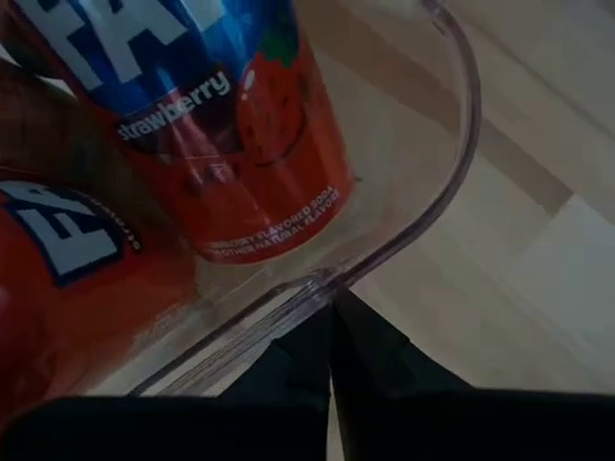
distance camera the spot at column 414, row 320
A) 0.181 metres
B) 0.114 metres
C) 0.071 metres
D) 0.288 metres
A) 0.181 metres
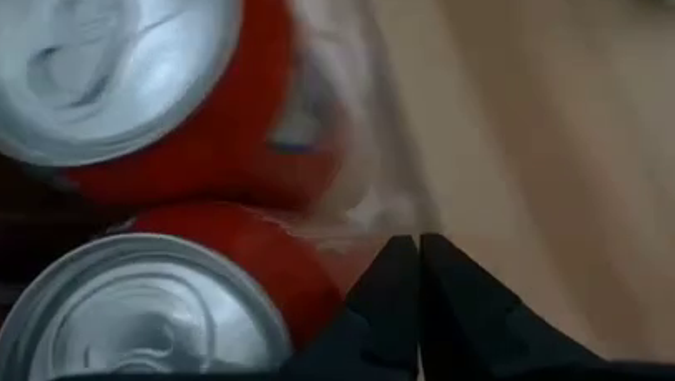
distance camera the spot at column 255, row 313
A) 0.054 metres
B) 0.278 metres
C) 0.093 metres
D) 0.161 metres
C) 0.093 metres
